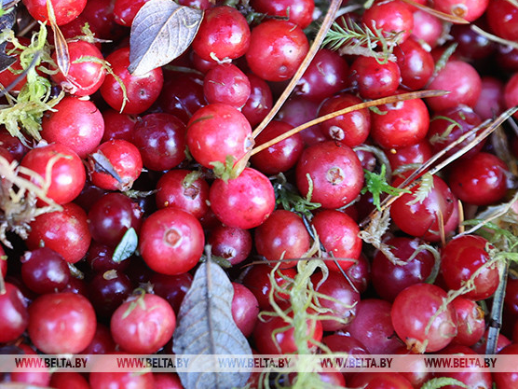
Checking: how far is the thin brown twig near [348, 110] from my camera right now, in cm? around 17.1 cm
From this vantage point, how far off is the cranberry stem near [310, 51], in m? around 0.175 m
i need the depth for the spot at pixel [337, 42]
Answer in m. around 0.183 m
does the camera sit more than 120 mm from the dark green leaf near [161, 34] yes
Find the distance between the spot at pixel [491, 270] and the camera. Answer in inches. around 6.4 in
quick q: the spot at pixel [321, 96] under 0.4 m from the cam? yes
